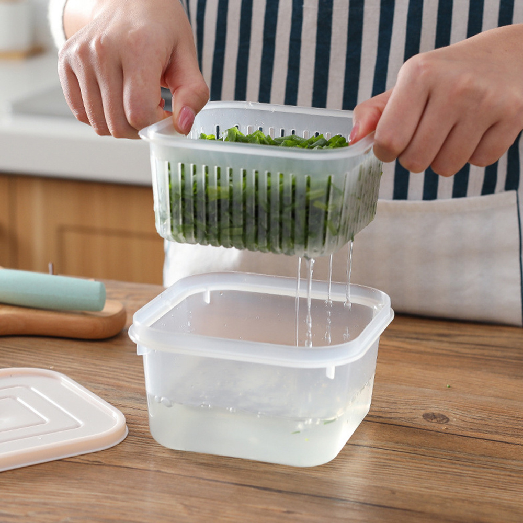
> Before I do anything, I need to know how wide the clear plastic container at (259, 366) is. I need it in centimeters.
The clear plastic container at (259, 366) is approximately 15.2 cm in width.
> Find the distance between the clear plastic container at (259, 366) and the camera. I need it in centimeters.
The clear plastic container at (259, 366) is at a depth of 73.5 cm.
